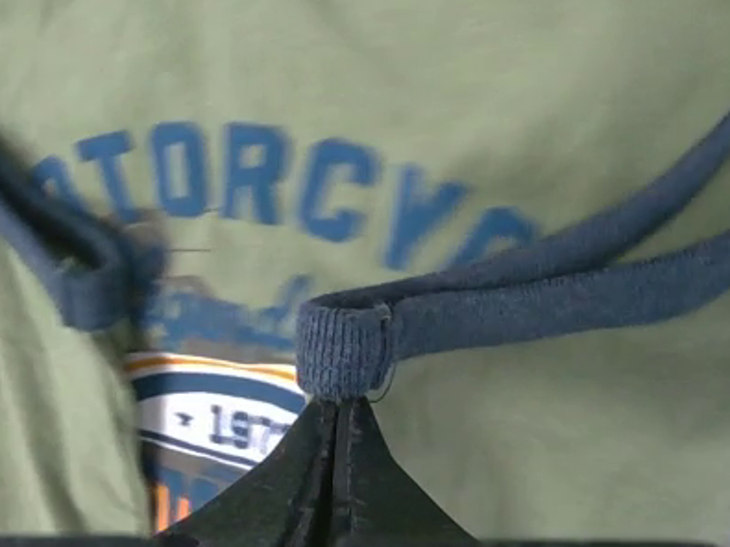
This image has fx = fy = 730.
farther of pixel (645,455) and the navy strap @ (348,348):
pixel (645,455)
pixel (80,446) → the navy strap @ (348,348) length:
14.1 centimeters
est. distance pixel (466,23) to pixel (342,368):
8.8 centimeters
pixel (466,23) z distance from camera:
17.2 centimeters
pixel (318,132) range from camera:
19.2 centimeters
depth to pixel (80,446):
23.8 centimeters
